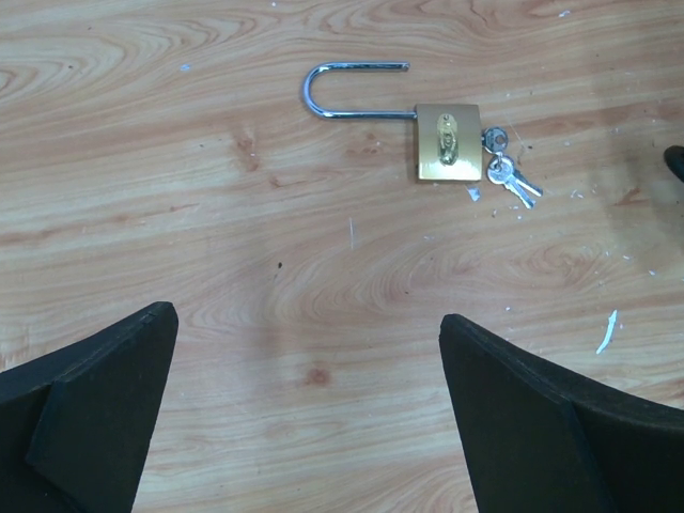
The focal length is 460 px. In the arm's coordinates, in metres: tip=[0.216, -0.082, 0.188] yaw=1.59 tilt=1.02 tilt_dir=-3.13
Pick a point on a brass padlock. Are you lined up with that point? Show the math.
Brass padlock: pixel (449, 127)
Spot straight below the gripper: (308, 324)
Offset right in the image ≈ 0.097 m
Offset up in the image ≈ 0.138 m
Image right, in the arm's axes = (cos(yaw), sin(yaw)) = (cos(1.59), sin(1.59)) = (-0.019, 1.000)
Image up, in the arm's axes = (-sin(yaw), cos(yaw)) = (-1.000, -0.019)
Move = offset right · image right + offset up · image up = 0.097 · (-0.019, 1.000) + 0.138 · (-1.000, -0.019) = (-0.140, 0.094) m
Target = tip + move = (0.216, -0.082) + (-0.140, 0.094) = (0.076, 0.012) m
Length of the move = √((-0.140)² + 0.094²) = 0.169 m
Lined up (within 0.02 m)? 0.169 ≥ 0.02, so no
